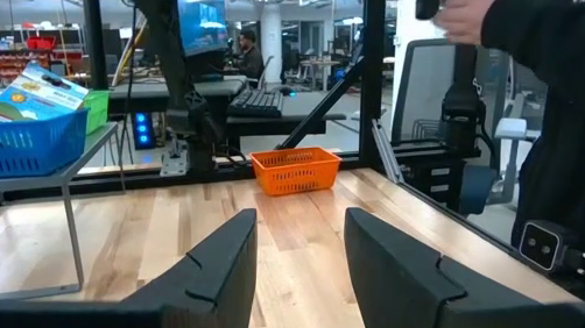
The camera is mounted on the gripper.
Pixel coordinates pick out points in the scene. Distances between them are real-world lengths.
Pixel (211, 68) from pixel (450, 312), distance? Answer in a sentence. In the real scene, pixel (211, 68) and pixel (450, 312) are separated by 1.321 m, point to point.
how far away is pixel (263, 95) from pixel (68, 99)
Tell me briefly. The estimated distance from pixel (263, 95) to pixel (68, 99) is 0.914 m.
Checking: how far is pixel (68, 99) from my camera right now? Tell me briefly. In camera coordinates, pixel (68, 99) has a depth of 0.406 m.
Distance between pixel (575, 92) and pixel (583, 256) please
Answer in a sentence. Pixel (583, 256) lies at a distance from pixel (575, 92) of about 0.169 m.
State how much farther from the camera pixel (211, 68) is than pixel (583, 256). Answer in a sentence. How much farther pixel (211, 68) is than pixel (583, 256) from the camera: 0.888 m.
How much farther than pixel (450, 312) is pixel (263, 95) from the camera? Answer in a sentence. Taking pixel (450, 312) as the reference, pixel (263, 95) is farther away by 1.234 m.
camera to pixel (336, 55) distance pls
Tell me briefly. The photo places pixel (336, 55) at a depth of 4.027 m.
